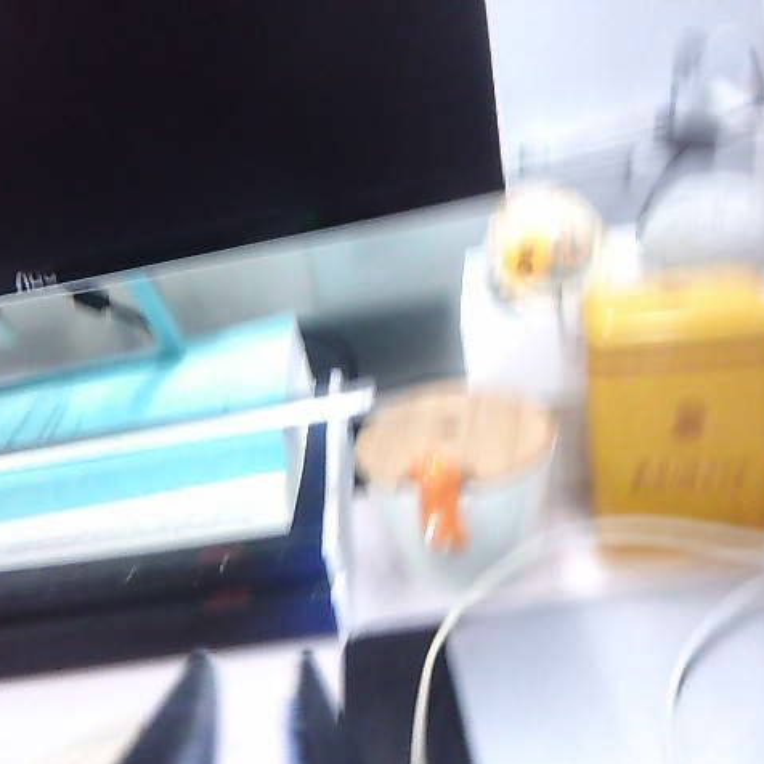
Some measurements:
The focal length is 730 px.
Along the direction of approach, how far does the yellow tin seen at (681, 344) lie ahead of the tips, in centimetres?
23.4 centimetres
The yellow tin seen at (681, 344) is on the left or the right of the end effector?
right
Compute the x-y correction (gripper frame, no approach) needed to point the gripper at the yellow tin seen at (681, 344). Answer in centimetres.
right: 16.4 centimetres / down: 7.7 centimetres
